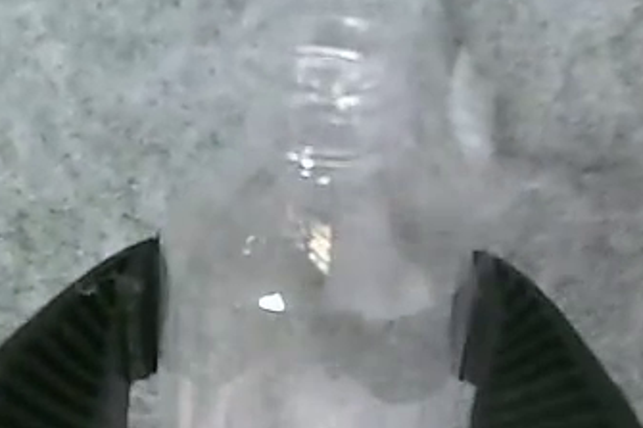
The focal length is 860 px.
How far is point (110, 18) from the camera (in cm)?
12.5
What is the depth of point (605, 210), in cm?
14.0
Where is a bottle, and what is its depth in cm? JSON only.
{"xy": [319, 260], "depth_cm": 12.6}
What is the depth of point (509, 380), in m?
0.106
